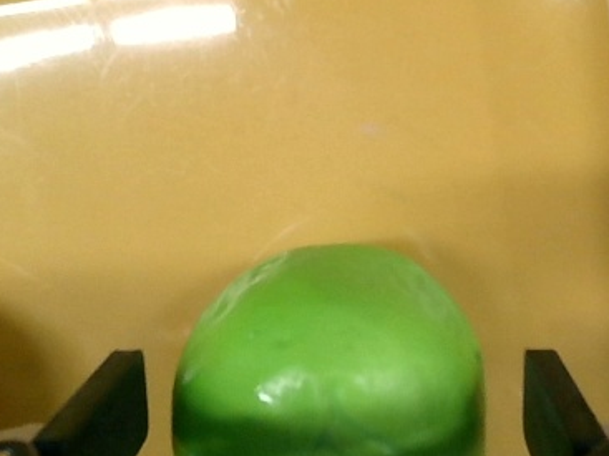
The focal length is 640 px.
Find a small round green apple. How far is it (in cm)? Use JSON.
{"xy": [327, 393], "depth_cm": 12.6}
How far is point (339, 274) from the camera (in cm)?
14.2
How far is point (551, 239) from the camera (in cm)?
19.0
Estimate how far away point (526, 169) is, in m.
0.189
